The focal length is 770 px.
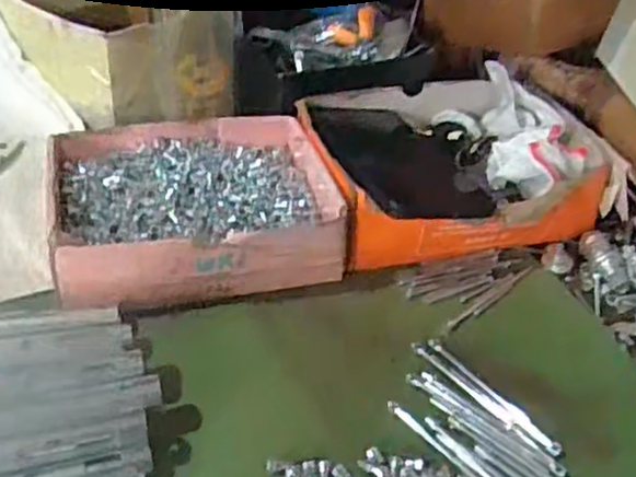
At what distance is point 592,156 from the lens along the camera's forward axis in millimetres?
531

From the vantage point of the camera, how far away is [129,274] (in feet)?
1.46

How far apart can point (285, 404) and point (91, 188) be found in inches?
7.92

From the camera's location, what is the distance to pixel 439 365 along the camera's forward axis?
0.44 meters

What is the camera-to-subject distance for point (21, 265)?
0.50 m

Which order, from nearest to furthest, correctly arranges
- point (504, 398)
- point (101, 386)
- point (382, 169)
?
point (101, 386), point (504, 398), point (382, 169)

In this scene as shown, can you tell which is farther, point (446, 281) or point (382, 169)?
point (382, 169)

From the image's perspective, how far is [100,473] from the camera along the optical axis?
36.8 cm

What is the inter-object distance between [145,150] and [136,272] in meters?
0.13

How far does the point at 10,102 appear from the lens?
652mm

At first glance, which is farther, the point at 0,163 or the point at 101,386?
the point at 0,163

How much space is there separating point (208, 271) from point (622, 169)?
28.5 cm

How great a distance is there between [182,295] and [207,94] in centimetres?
16.7

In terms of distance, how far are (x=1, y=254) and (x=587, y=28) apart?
1.470ft

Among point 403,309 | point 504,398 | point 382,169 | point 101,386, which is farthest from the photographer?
point 382,169

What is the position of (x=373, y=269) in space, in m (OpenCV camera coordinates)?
(0.037, 0.021, 0.514)

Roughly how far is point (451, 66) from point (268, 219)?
0.29 m

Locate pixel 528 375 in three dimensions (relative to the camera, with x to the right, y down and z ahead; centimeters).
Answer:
(12.2, 8.0, 44.3)

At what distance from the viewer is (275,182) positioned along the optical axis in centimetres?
52.9

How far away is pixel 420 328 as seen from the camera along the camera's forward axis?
46.6 centimetres

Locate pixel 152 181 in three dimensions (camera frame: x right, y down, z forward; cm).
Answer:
(-11.2, -3.9, 52.6)

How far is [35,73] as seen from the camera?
2.045 feet

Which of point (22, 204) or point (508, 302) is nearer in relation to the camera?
point (508, 302)
